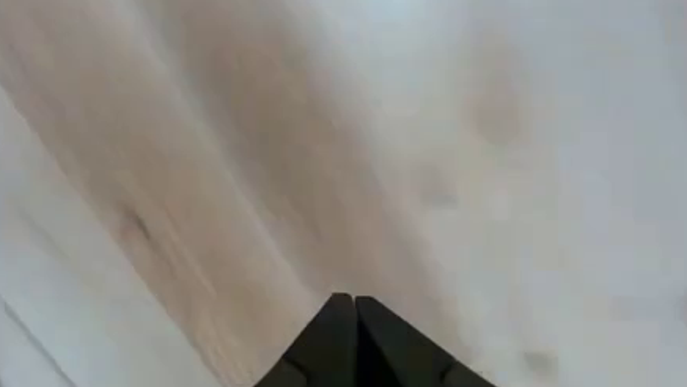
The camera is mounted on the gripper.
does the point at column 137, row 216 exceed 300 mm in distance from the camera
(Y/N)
N
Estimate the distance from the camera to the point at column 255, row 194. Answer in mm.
143 mm
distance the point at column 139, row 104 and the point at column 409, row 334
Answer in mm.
94 mm
